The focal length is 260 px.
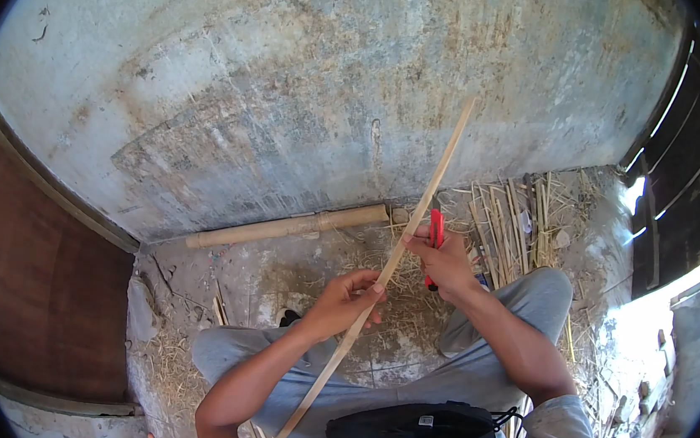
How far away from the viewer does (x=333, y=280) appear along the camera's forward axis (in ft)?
1.212

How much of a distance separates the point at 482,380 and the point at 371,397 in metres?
0.187

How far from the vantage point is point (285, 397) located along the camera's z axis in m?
0.346

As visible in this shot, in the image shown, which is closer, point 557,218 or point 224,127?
point 224,127

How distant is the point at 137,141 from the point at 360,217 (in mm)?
781

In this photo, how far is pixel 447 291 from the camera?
1.090 ft

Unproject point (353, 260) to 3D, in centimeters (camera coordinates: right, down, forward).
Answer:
(1.1, 14.1, 88.1)

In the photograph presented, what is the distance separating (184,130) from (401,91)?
0.572 metres

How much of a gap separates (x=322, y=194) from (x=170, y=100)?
1.929 ft

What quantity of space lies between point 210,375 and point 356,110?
0.657 m

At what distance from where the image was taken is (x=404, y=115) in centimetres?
63.8

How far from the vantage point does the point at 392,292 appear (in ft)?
2.628

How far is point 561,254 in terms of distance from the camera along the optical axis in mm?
737

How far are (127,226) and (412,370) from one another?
1.314 meters

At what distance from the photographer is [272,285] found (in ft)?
2.878

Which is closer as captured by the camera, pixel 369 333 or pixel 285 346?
pixel 285 346

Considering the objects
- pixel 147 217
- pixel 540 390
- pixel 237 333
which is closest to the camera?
pixel 540 390

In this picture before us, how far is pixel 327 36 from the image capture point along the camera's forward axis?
1.406ft

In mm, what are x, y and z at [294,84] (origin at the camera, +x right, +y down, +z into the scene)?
(-126, -303, 520)

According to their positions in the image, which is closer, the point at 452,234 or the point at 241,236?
the point at 452,234

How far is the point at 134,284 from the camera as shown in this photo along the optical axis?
85.0 centimetres

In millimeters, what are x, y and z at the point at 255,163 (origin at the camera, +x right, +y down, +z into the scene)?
(-279, -165, 721)

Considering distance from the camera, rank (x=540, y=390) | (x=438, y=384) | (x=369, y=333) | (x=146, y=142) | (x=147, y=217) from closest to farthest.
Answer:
(x=540, y=390) < (x=438, y=384) < (x=146, y=142) < (x=369, y=333) < (x=147, y=217)
